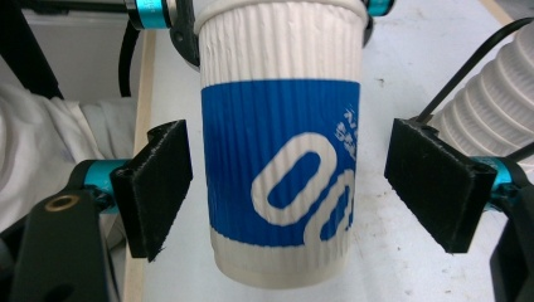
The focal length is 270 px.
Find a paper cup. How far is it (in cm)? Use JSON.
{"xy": [281, 47], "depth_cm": 8.7}
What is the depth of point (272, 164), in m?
0.092
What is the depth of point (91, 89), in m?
1.028
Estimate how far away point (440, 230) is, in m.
0.074
